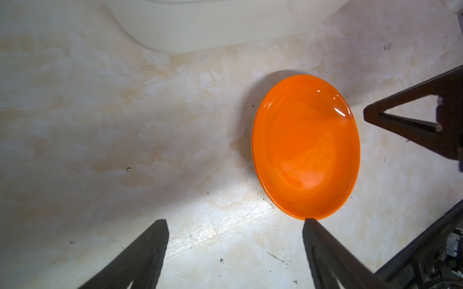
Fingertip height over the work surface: 7.8 cm
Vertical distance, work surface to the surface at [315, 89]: 1.7 cm
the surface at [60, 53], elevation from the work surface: 0.0 cm
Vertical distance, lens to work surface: 17.1 cm
